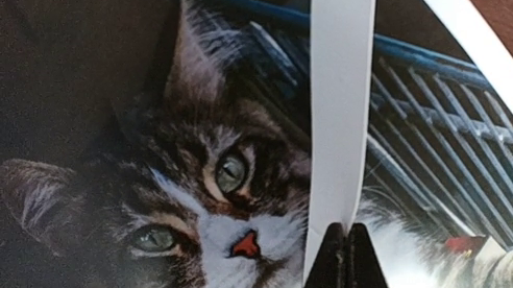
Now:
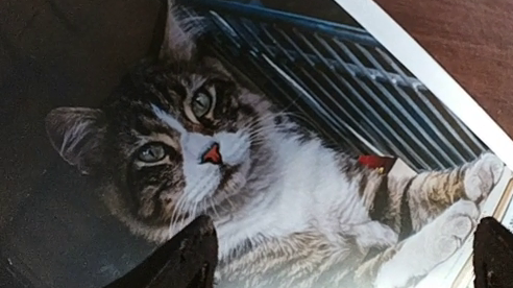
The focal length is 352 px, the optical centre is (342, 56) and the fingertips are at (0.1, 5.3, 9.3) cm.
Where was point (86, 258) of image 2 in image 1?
out of view
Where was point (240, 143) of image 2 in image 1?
[289, 231]
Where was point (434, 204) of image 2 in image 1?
out of view
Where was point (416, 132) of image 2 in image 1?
out of view
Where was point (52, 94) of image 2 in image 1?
[5, 136]
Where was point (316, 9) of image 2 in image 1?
[414, 32]
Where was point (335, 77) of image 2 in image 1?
[431, 134]
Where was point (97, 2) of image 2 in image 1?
out of view
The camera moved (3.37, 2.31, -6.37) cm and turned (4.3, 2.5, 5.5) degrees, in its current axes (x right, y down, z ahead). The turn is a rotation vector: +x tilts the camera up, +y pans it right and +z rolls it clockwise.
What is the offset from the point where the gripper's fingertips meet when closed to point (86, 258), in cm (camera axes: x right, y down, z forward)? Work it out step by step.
Match in image 1: out of view, so can't triangulate
Estimated depth ≈ 12.0 cm
Right of the camera ≈ -12.5 cm
Down from the camera ≈ 9.8 cm
Offset = (right, down, depth) - fingertips = (-12.5, 9.8, 12.0) - (0.1, 5.3, 9.3) = (-12.6, 4.5, 2.7) cm
Between the fingers? no
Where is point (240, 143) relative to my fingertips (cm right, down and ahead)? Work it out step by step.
Match in image 1: (289, 231)
Lens distortion: large, but it mostly cancels out here
With the camera's turn undone = (289, 231) rotated by (-4.3, -2.5, -5.5) degrees = (290, 272)
Parallax in y = 272 - 143 = 129 px
Pixels from centre = 272 - 56 = 216 px
Depth = (focal length × move down - pixels from centre × move ahead) / parallax = (352 × 2.31 - 216 × (-6.37)) / 129 = (813.12 - (-1375.92)) / 129 = 2189.04 / 129 = 17.0 cm
Right of the camera ≈ -5.2 cm
Down from the camera ≈ 4.4 cm
Offset = (right, down, depth) - fingertips = (-5.2, 4.4, 17.0) - (0.1, 5.3, 9.3) = (-5.3, -0.9, 7.7) cm
Between the fingers? no
